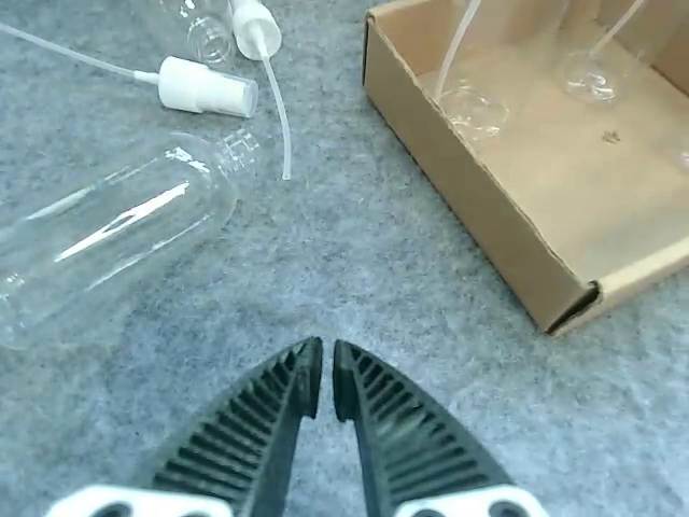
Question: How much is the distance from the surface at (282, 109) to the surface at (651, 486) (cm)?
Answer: 21.6 centimetres

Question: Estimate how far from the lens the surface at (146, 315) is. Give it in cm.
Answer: 18.4 centimetres

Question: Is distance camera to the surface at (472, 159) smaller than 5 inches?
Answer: No

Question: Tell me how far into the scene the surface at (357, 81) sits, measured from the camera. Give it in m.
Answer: 0.252 metres

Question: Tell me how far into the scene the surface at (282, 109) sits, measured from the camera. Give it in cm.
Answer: 24.0 centimetres

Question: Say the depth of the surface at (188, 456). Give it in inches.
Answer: 3.4 inches

